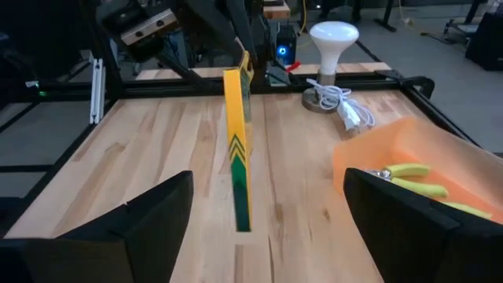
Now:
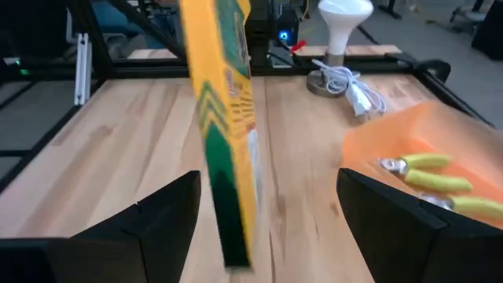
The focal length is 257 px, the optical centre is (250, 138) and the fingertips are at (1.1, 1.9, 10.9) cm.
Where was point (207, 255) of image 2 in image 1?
[215, 257]
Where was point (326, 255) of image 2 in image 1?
[319, 255]
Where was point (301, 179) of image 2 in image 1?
[296, 189]
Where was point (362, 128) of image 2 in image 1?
[351, 141]
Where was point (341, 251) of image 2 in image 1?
[333, 250]
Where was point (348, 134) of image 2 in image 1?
[338, 147]
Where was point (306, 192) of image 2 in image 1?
[301, 201]
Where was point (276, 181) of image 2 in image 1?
[274, 192]
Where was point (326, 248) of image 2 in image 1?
[319, 248]
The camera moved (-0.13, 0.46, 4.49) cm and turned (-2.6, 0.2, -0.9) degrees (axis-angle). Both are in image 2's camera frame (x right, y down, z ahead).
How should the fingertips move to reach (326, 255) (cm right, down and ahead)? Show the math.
In image 1: (319, 255)
Lens distortion: small
Without the rotation = (319, 255) rotated by (2.6, -0.2, 0.9) degrees = (315, 242)
Shift in y = 242 - 255 = -13 px
Pixels from centre = 242 - 138 = 104 px
Depth = (focal length * move down - pixels from centre * move ahead) / shift = (257 * 0.46 - 104 * 4.49) / (-13) = (118.22 - 466.96) / (-13) = -348.74 / (-13) = 26.8 cm
Right of the camera = (x - centre x) * depth / focal length = (326 - 250) * 26.8 / 257 = 7.9 cm
Down from the camera = (y - centre y) * depth / focal length = (255 - 138) * 26.8 / 257 = 12.2 cm
From the fingertips = (right, down, depth) - fingertips = (7.9, 12.2, 26.8) - (1.1, 1.9, 10.9) = (6.8, 10.3, 15.9) cm
Between the fingers? no
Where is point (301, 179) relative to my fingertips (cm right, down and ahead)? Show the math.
In image 1: (296, 189)
Lens distortion: small
Without the rotation = (296, 189) rotated by (2.6, -0.2, 0.9) degrees = (294, 178)
Shift in x = 294 - 301 = -7 px, too small to triangulate
Estimated depth: about 35.7 cm
Right of the camera = (x - centre x) * depth / focal length = (301 - 250) * 35.7 / 257 = 7.1 cm
Down from the camera = (y - centre y) * depth / focal length = (179 - 138) * 35.7 / 257 = 5.7 cm
From the fingertips = (right, down, depth) - fingertips = (7.1, 5.7, 35.7) - (1.1, 1.9, 10.9) = (6.0, 3.8, 24.8) cm
Between the fingers? no
